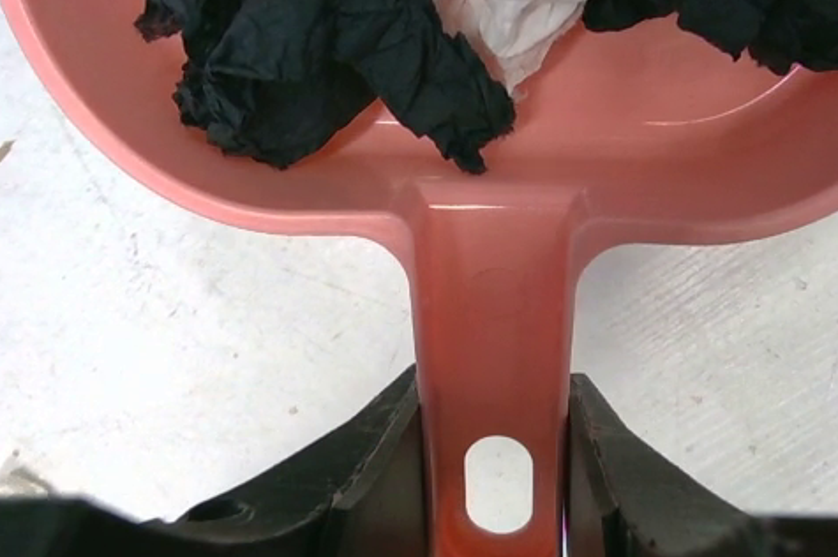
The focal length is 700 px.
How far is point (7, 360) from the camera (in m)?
0.263
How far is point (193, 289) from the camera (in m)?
0.243
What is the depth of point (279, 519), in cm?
7.0
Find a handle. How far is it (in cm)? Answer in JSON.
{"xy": [489, 265], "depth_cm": 11.1}
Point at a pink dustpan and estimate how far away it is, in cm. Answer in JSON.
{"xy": [651, 138], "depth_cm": 12.8}
